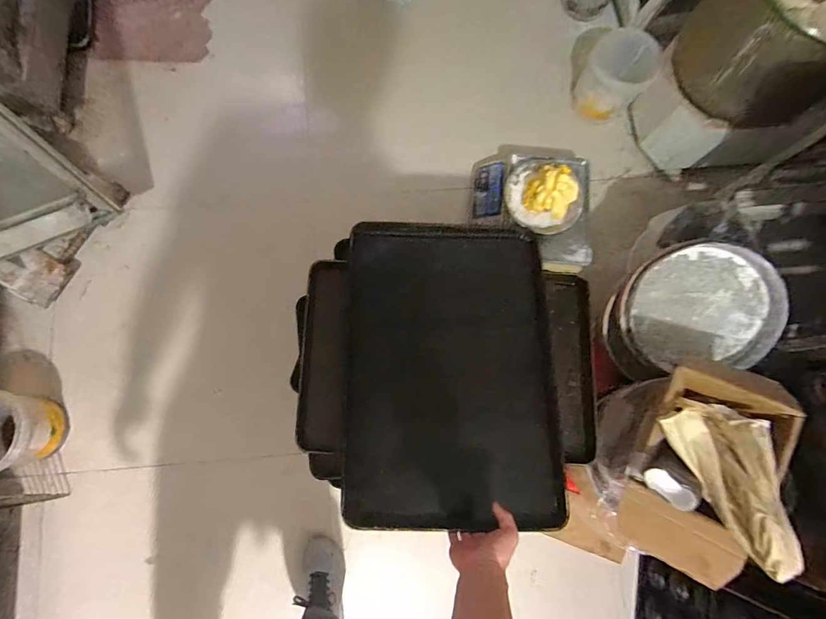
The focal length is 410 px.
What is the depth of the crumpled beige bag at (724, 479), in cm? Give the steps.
Endpoints: (684, 398), (798, 576)
True size ≈ 35.8 cm
Size in the image = √((798 − 684)² + (576 − 398)²) = 211 px
Distance from the camera = focal length × true size ÷ size in the image = 410 × 35.8 ÷ 211 = 69.6 cm
